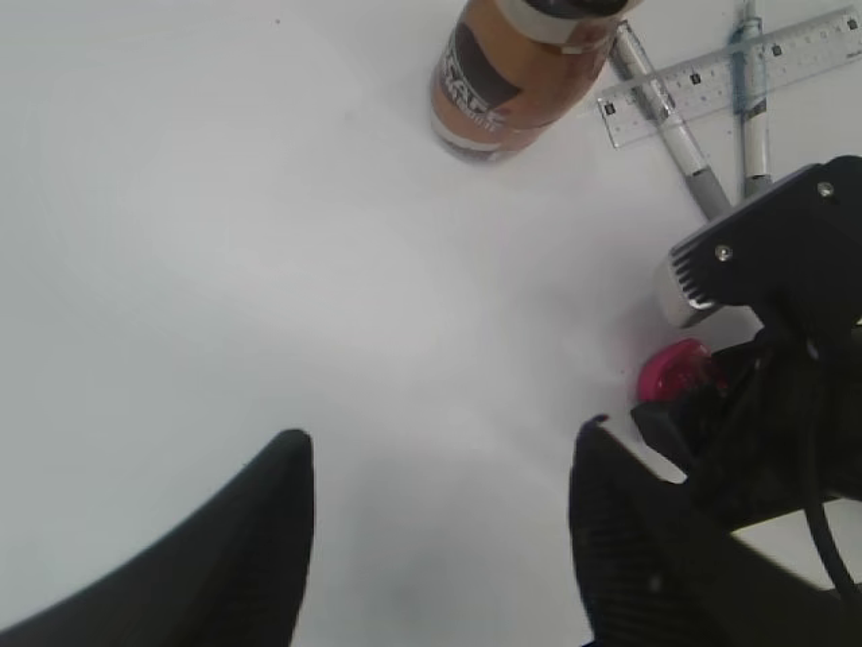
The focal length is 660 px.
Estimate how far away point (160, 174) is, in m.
0.30
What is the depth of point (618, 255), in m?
0.34
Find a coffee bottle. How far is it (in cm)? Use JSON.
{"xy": [521, 59], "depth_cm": 22.8}
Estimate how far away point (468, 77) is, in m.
0.25
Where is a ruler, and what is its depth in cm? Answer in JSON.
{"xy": [822, 43], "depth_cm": 35.8}
